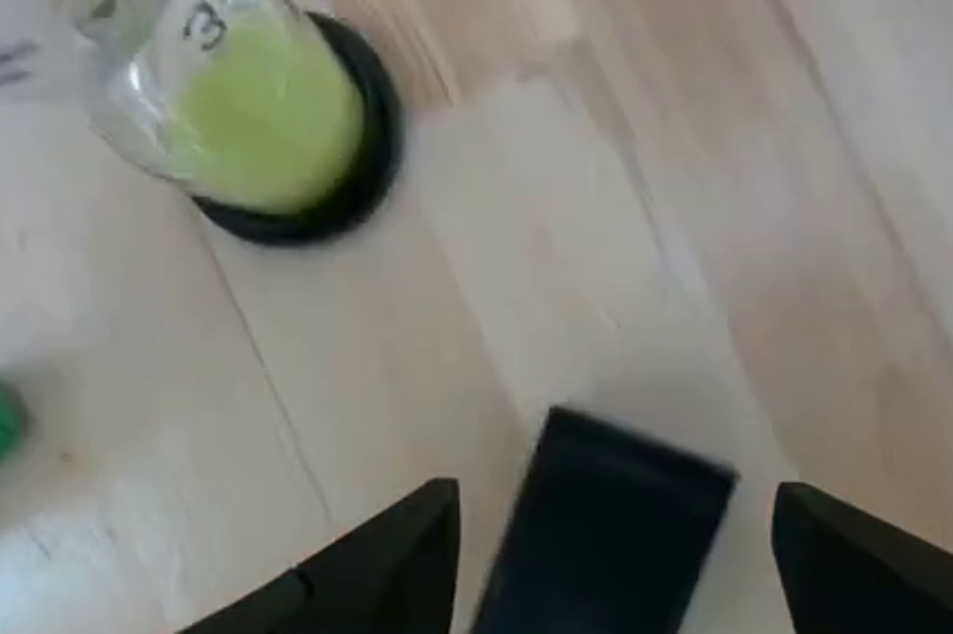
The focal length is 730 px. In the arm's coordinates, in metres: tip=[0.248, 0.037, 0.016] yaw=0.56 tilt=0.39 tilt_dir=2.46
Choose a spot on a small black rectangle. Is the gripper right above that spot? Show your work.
Small black rectangle: pixel (594, 586)
Going straight down, the gripper lands at: (624, 491)
Error right in the picture ≈ -0.005 m
Error up in the picture ≈ -0.017 m
Picture right, in the arm's axes = (cos(yaw), sin(yaw)) = (cos(0.56), sin(0.56)) = (0.847, 0.531)
Picture up, in the arm's axes = (-sin(yaw), cos(yaw)) = (-0.531, 0.847)
Move = error right · picture right + error up · picture up = -0.005 · (0.847, 0.531) + (-0.017) · (-0.531, 0.847) = (0.005, -0.017) m
New position = tip + move = (0.248, 0.037) + (0.005, -0.017) = (0.253, 0.020) m
Distance to move = √(0.005² + (-0.017)²) = 0.018 m
Lined up (within 0.02 m)? 0.018 < 0.02, so yes
